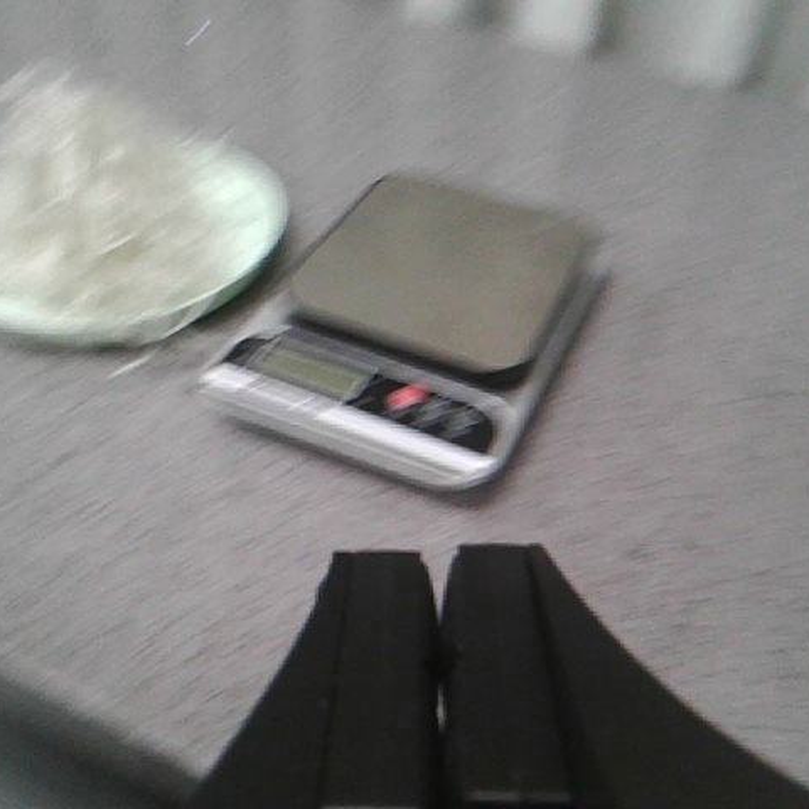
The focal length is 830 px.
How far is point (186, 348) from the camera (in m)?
0.433
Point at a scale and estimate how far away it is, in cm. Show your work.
Location: (403, 354)
Edges: (300, 263), (542, 393)
Span in the image = √((542 − 300)² + (393 − 263)²) = 275 px
Real span ≈ 14.1 cm
Depth = focal length × real span ÷ span in the image = 830 × 14.1 ÷ 275 = 42.6 cm
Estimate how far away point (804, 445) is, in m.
0.404
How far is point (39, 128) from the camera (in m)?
0.414
